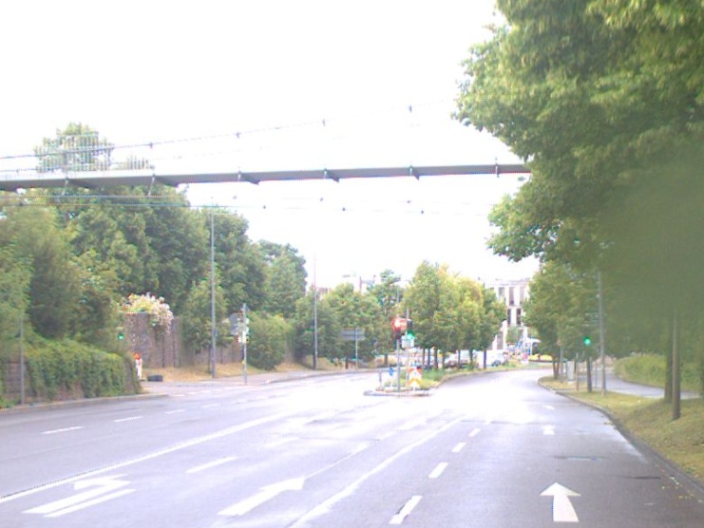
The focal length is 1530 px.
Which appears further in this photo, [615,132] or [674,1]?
[615,132]

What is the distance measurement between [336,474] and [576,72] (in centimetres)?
694

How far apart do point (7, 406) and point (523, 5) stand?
2667cm

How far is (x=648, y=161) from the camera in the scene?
23.3 meters

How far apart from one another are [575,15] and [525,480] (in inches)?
285

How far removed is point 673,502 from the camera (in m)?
17.2

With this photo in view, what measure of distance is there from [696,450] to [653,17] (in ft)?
36.2

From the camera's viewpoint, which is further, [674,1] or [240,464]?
[240,464]

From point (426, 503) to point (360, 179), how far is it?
3092 centimetres

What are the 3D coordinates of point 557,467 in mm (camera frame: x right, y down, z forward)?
(3140, 2981, 23337)

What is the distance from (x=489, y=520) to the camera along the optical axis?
50.5 ft

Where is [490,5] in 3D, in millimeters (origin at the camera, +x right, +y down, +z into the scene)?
(1489, -2641, 16575)

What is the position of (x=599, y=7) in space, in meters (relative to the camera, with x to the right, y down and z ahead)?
(2.43, -2.42, 15.10)

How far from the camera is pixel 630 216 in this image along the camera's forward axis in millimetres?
26338

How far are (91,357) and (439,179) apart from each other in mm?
12615

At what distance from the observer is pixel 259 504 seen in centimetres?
1686

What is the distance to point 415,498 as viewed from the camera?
58.2ft

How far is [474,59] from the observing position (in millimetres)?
25147

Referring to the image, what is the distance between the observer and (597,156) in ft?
78.0

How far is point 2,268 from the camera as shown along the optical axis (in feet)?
138
